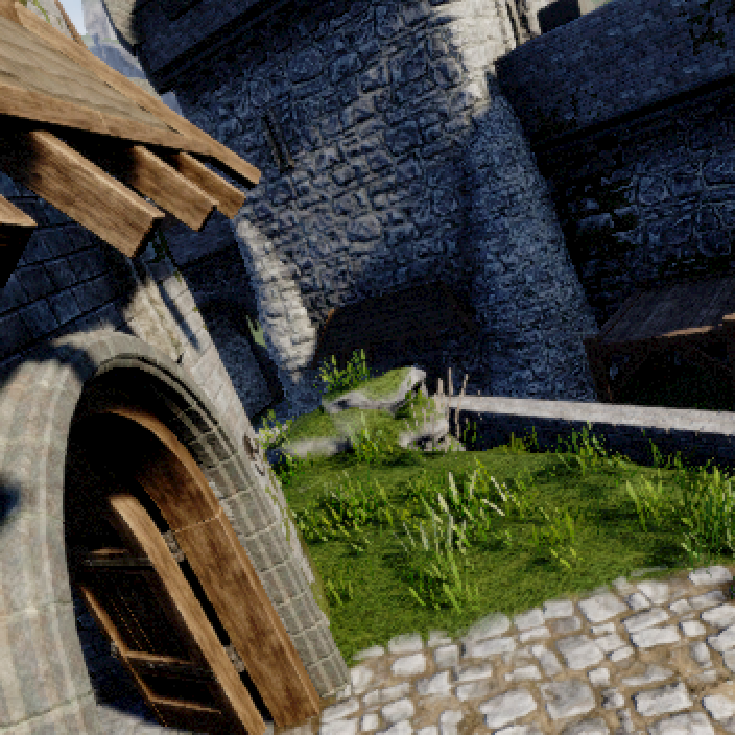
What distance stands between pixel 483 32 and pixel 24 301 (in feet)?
62.7

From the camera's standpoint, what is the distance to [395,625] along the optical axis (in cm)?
661

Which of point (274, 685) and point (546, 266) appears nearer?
point (274, 685)

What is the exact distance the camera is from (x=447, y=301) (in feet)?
69.4

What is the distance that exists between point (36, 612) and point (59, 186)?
1.58 metres

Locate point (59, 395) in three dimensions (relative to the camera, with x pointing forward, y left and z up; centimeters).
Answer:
(291, 138, -13)

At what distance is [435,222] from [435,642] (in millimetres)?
16329

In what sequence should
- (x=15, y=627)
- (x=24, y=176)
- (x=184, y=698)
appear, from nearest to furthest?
(x=15, y=627) → (x=24, y=176) → (x=184, y=698)

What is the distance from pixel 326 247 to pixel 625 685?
19254 millimetres

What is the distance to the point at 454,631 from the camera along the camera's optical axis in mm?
6252

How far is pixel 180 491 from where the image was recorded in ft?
16.7

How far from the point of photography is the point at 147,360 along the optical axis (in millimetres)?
4166

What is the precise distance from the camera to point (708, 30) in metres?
17.0

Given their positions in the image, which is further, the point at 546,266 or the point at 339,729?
the point at 546,266

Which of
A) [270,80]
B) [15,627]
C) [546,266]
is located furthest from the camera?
[270,80]

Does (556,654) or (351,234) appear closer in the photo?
(556,654)

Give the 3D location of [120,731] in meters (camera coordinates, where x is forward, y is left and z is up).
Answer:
(6.44, 2.59, -3.80)

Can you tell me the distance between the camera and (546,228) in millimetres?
19776

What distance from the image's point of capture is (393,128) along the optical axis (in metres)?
20.4

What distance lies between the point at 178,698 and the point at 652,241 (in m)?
18.4

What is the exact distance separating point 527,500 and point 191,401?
16.2 ft

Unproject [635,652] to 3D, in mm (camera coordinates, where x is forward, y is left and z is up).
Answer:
(5327, -2159, -2324)

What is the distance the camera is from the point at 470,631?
6182mm
